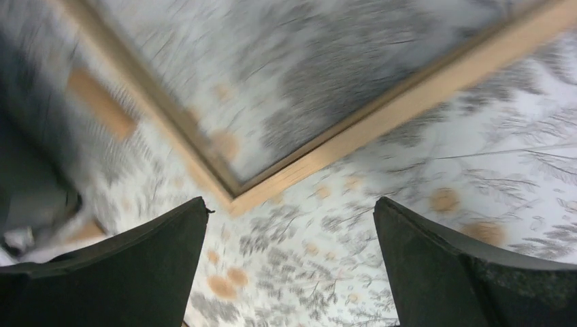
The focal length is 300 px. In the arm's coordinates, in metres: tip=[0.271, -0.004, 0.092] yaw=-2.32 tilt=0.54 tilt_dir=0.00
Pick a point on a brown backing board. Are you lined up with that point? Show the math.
Brown backing board: at (509, 40)
Going straight down, the gripper lands at: (329, 148)
Error right in the image ≈ 0.088 m
Error up in the image ≈ 0.073 m
Image right, in the arm's axes = (cos(yaw), sin(yaw)) = (cos(-2.32), sin(-2.32)) = (-0.681, -0.732)
Image up, in the arm's axes = (-sin(yaw), cos(yaw)) = (0.732, -0.681)
Move = error right × image right + error up × image up = 0.088 × (-0.681, -0.732) + 0.073 × (0.732, -0.681) = (-0.006, -0.114) m
Target = tip + move = (0.271, -0.004) + (-0.006, -0.114) = (0.265, -0.118) m
Length of the move = √((-0.006)² + (-0.114)²) = 0.114 m
Lined up (within 0.02 m)? 0.114 ≥ 0.02, so no
